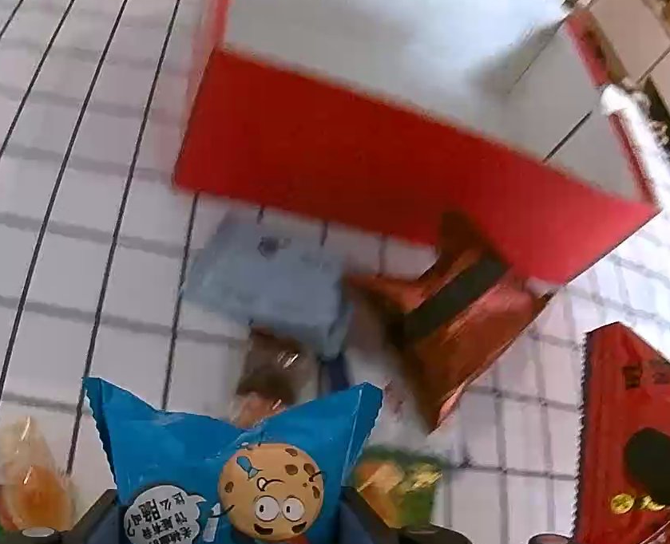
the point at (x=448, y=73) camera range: 19.6 in
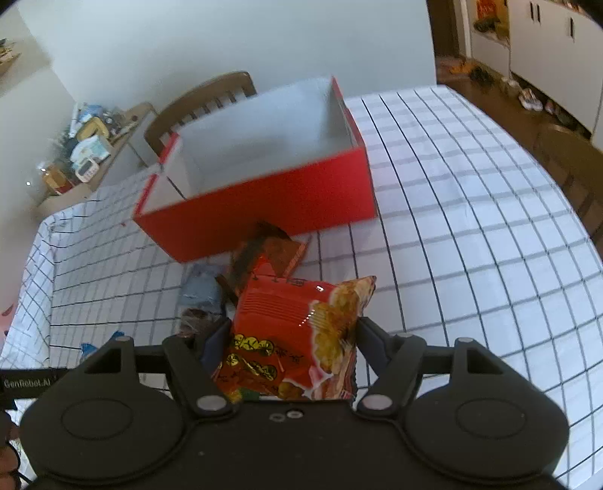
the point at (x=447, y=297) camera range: 9.6 in
